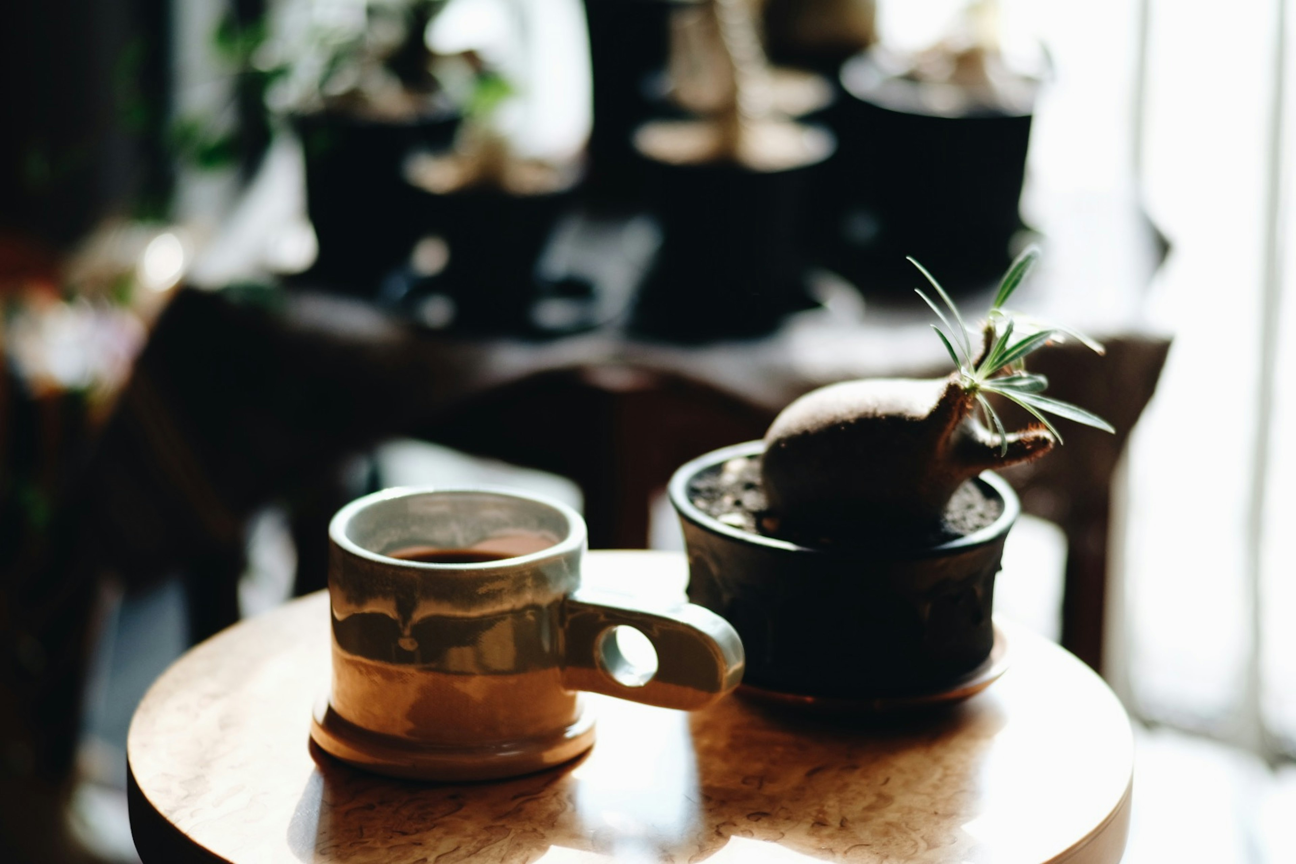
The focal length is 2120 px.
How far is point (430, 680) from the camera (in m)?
0.696
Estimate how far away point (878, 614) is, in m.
0.717
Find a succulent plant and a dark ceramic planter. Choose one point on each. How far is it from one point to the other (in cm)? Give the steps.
Succulent plant: at (916, 424), depth ≈ 71.6 cm
Dark ceramic planter: at (846, 600), depth ≈ 71.6 cm
Gap across the image ≈ 6.4 cm
Depth gap = 71.6 - 71.6 = 0.0 cm
Total distance = sqrt(gap across the image^2 + depth gap^2) = sqrt(6.4^2 + 0.0^2) = 6.4 cm
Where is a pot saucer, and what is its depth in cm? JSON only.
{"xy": [896, 702], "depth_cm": 72.5}
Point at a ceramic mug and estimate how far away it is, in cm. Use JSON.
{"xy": [486, 636], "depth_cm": 69.4}
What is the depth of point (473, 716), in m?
0.699
